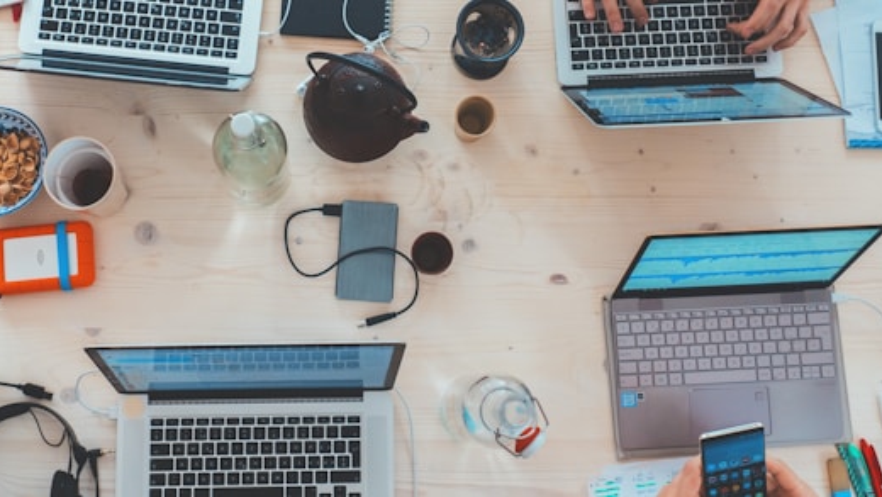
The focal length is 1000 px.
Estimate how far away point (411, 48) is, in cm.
131.2
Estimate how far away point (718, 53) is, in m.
1.258
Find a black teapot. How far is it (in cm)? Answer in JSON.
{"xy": [358, 107], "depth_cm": 112.4}
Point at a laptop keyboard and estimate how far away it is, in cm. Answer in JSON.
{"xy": [725, 345], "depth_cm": 124.6}
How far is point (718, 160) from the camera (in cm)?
130.3
